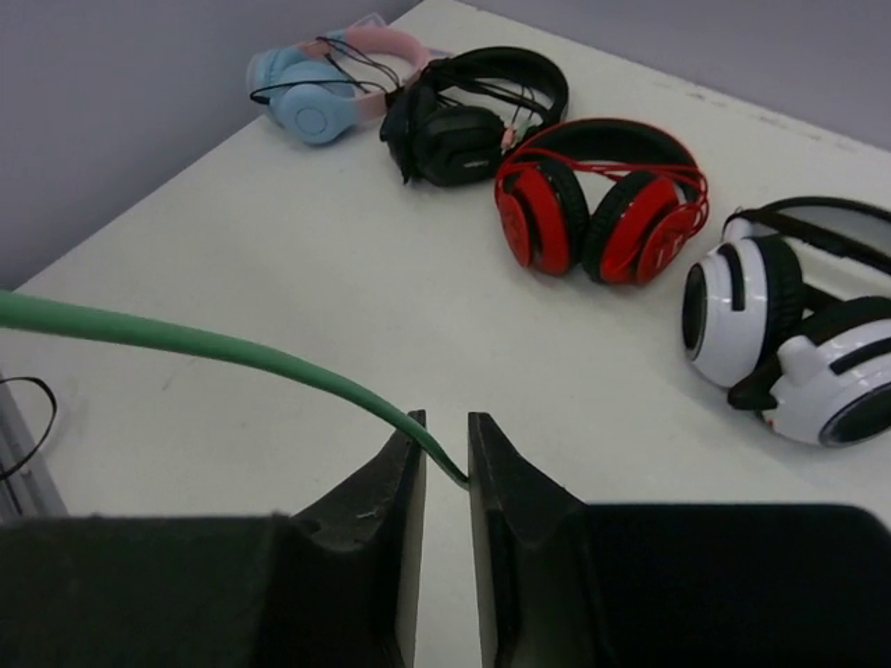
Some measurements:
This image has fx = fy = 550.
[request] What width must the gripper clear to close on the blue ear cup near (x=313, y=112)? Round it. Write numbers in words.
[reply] Eight centimetres
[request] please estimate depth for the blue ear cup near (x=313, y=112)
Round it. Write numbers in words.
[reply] Fifty-seven centimetres
